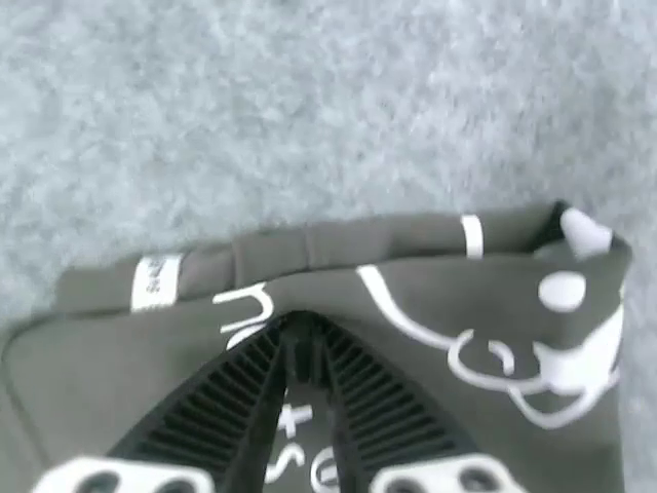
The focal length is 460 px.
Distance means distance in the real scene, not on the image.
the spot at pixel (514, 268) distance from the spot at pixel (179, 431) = 9 cm
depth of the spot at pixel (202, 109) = 12 cm
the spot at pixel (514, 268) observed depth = 13 cm
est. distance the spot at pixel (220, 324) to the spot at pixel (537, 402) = 9 cm
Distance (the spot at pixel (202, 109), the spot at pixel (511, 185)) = 9 cm
